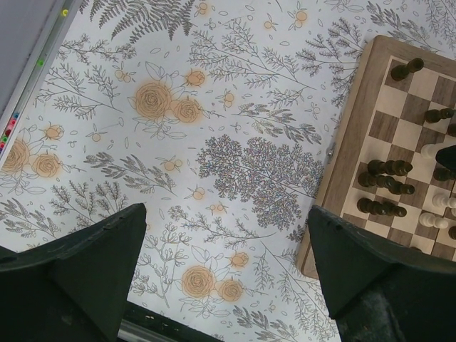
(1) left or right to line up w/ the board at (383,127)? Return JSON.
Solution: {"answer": "right"}
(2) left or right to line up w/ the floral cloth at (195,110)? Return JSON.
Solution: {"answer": "left"}
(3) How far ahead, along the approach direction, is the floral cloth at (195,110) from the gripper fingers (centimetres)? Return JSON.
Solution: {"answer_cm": 18.4}
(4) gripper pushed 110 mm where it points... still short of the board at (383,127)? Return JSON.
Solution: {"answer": true}
